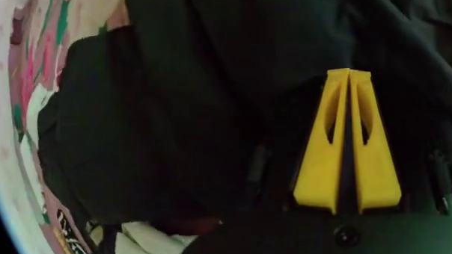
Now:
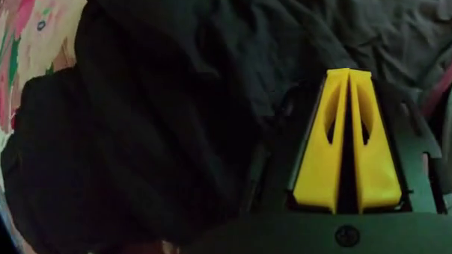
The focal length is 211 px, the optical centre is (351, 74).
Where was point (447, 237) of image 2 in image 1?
on the gripper
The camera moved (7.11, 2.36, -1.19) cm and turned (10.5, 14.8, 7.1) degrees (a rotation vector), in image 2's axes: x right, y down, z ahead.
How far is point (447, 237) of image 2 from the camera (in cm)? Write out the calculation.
Same point in image 1: it moves with the camera, so can't triangulate
Estimated depth: about 4.3 cm
